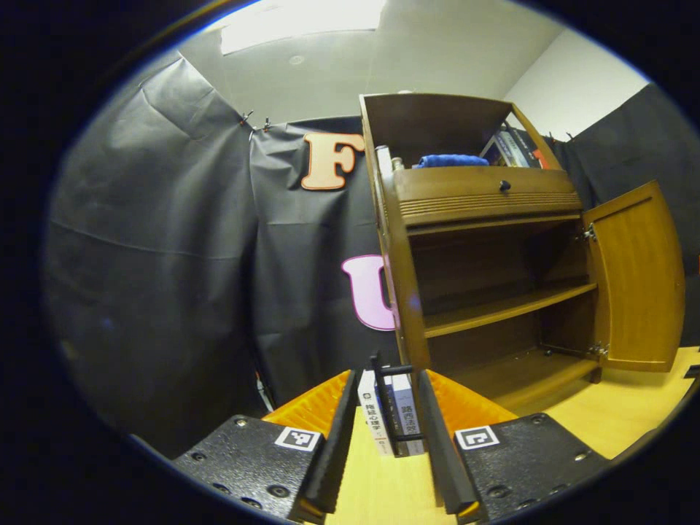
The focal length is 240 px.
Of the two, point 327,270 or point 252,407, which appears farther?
point 327,270

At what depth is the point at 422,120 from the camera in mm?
668

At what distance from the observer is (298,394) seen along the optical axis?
586mm

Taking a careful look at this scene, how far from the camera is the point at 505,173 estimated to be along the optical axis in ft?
1.334

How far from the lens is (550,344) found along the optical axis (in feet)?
1.868

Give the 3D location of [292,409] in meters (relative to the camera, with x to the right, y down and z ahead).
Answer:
(-0.032, 0.080, 0.091)

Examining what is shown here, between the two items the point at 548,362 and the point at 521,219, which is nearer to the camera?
the point at 521,219

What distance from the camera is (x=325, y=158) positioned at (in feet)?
2.731

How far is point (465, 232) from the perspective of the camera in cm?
44.4

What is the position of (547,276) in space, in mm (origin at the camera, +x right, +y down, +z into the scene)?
(646, 52, 562)

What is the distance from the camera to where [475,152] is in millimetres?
777

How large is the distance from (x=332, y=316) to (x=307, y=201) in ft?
1.468

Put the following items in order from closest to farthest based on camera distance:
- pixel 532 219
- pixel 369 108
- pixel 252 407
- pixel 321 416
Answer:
1. pixel 321 416
2. pixel 532 219
3. pixel 252 407
4. pixel 369 108

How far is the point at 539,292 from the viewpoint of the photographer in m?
0.502

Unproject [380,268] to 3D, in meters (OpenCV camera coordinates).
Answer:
(0.098, 0.023, 0.752)

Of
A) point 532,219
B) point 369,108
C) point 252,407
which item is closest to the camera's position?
point 532,219

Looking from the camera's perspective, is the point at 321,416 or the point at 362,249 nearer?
the point at 321,416

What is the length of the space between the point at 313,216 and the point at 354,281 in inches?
10.97

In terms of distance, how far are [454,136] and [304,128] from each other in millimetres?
641

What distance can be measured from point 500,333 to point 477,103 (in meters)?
0.960

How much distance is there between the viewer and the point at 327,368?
67.1 centimetres

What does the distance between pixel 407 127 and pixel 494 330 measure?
90.3cm

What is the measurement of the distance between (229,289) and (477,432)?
0.554 meters
